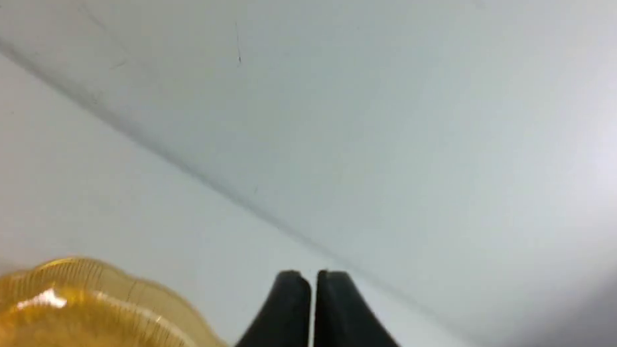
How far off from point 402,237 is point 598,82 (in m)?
0.346

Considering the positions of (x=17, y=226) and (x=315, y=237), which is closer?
(x=17, y=226)

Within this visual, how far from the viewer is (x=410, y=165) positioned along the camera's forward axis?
836 millimetres

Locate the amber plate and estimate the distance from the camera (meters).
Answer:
(75, 330), 0.467 meters

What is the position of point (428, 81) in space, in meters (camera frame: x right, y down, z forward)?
(0.151, -0.117, 0.758)

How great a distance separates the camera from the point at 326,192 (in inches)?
33.47

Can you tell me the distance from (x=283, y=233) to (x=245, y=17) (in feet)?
1.154

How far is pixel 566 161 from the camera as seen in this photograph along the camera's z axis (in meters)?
0.855

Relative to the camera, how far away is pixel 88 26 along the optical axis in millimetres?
670

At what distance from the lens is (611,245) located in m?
0.961

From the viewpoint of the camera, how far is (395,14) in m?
0.699

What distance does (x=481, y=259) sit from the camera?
963 mm

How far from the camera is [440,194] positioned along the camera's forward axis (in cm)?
87.5

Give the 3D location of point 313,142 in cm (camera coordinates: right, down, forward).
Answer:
(0.7, -4.1, 79.7)

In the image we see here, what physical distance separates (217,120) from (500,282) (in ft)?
1.815

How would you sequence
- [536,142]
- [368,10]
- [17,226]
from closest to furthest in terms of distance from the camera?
[17,226], [368,10], [536,142]

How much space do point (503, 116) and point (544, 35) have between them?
0.388ft

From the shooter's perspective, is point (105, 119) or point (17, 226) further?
point (105, 119)
